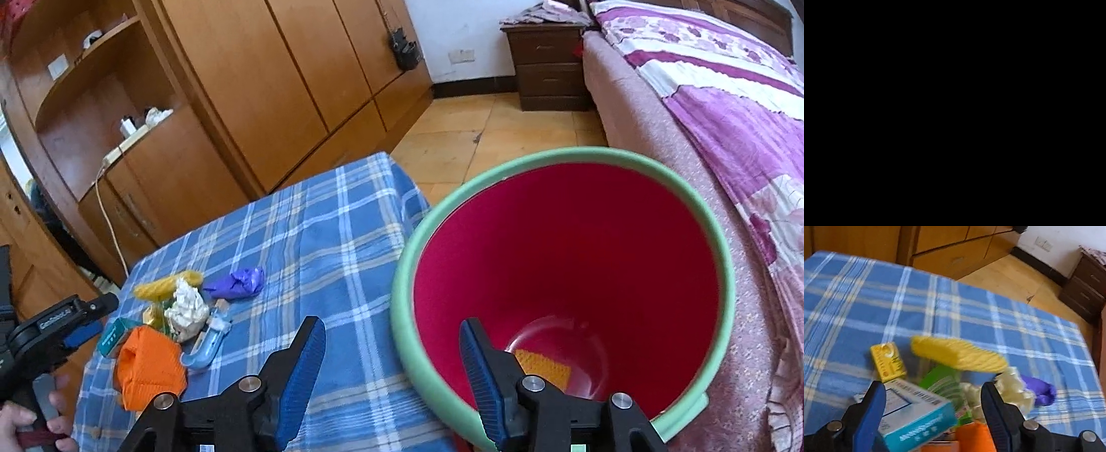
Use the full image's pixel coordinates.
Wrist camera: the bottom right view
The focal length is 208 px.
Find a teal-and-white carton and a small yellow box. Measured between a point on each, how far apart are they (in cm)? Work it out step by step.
Teal-and-white carton: pixel (917, 418), depth ≈ 11.5 cm
Small yellow box: pixel (888, 362), depth ≈ 20.5 cm
Difference across the image ≈ 4.1 cm
Depth difference = 20.5 − 11.5 = 9.0 cm
Distance = √(difference across the image² + depth difference²) = √(4.1² + 9.0²) = 9.9 cm
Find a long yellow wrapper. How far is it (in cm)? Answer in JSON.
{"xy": [959, 359], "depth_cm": 17.0}
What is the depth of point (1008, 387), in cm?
18.6
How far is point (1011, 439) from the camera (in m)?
0.07
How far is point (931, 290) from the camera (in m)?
0.33
